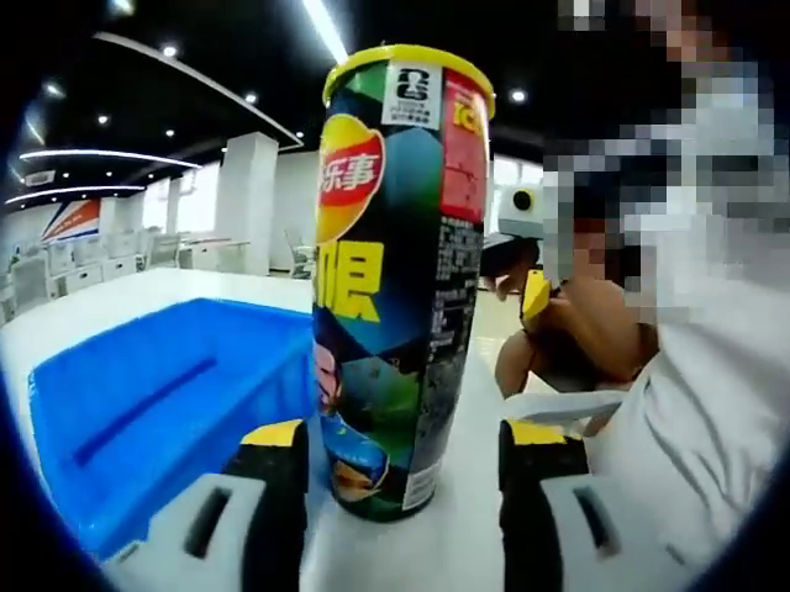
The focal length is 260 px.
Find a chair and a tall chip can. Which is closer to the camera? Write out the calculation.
Chair: at (556, 405), depth ≈ 32.9 cm
Tall chip can: at (393, 284), depth ≈ 7.0 cm
Comparison: 7.0 < 32.9
Answer: tall chip can
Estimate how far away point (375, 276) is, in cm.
7.0
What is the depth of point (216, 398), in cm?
17.1
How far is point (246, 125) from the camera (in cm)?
287.0
